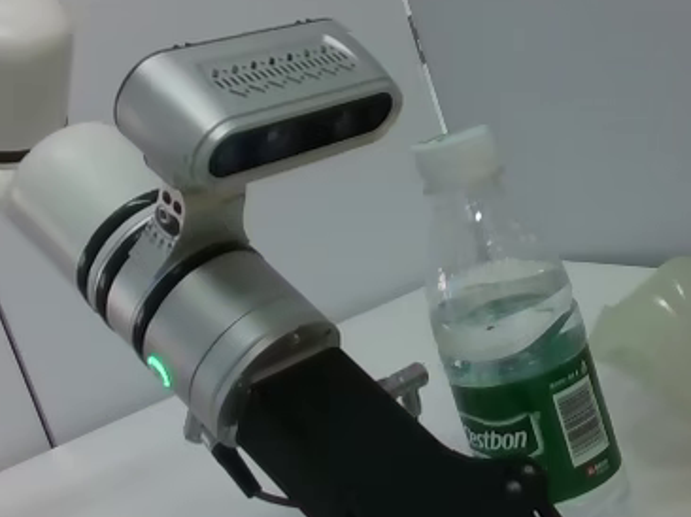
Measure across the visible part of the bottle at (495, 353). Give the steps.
Real span ≈ 5.7 cm
Edge pixels: (447, 369), (581, 326)
Apparent span = √((581 − 447)² + (369 − 326)²) = 141 px
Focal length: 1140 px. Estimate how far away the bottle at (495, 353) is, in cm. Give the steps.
Depth = focal length × real span / apparent span = 1140 × 5.7 / 141 = 46.1 cm
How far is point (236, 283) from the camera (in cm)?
40.2
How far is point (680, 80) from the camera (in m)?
0.775
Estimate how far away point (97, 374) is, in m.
0.895
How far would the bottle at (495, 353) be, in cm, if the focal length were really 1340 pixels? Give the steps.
Depth = focal length × real span / apparent span = 1340 × 5.7 / 141 = 54.2 cm
